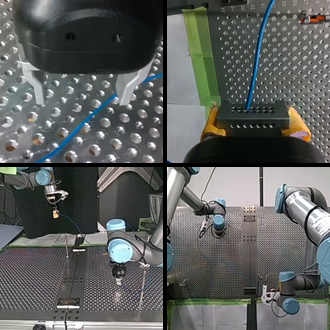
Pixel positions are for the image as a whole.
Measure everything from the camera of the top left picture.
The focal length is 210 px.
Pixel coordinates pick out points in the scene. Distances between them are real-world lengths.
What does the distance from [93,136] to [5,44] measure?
128 millimetres

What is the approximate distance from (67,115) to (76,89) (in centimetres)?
3.1

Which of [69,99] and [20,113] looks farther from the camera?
[69,99]

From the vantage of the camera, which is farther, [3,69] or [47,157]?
[3,69]

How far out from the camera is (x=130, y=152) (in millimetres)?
170

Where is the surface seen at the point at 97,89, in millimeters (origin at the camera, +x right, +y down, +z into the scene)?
(16, 7, 204)

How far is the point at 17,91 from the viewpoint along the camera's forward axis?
0.179 metres

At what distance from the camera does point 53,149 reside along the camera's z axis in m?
0.154

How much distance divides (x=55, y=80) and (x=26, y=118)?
4.9 centimetres

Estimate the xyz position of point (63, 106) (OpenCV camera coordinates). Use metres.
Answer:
(-0.016, 0.022, 0.181)

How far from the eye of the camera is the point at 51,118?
0.559ft

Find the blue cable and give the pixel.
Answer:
(97,110)

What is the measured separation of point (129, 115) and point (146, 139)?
2.5cm

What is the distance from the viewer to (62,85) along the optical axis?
0.643ft

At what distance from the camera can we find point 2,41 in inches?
8.42

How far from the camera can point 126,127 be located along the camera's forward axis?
18.4 cm

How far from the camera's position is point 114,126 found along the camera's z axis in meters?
0.182

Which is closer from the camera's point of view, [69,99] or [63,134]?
[63,134]
